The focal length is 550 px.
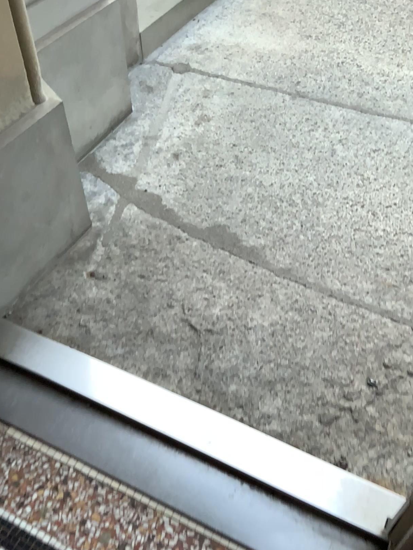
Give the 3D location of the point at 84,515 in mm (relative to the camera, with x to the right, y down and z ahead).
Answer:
(-279, 549, 1236)

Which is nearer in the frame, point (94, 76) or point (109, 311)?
point (109, 311)

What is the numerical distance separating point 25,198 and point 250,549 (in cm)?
108

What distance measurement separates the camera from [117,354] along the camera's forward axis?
5.10 ft

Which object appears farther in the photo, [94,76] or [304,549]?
[94,76]

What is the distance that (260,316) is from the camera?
1.64 m

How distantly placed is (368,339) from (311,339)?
0.54 ft

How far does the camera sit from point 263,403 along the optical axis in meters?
1.43

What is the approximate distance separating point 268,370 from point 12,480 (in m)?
0.70

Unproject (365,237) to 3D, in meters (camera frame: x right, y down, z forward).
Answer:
(0.55, -0.13, 1.88)

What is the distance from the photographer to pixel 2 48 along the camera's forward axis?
135 centimetres

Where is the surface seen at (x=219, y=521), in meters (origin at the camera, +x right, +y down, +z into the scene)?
(0.03, 0.56, 1.22)

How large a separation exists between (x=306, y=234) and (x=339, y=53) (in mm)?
1408

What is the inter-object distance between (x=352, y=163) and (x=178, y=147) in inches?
27.8

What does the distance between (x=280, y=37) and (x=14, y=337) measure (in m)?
2.22

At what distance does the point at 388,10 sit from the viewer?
3.20m

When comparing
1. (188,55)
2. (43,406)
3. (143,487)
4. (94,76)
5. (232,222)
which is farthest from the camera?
(188,55)

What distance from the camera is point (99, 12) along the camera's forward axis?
2.04m

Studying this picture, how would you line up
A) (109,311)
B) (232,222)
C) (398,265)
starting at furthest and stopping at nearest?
(232,222), (398,265), (109,311)

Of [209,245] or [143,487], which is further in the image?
[209,245]

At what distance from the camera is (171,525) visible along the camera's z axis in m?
1.22

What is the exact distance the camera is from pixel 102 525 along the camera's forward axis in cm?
122

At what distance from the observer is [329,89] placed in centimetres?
258
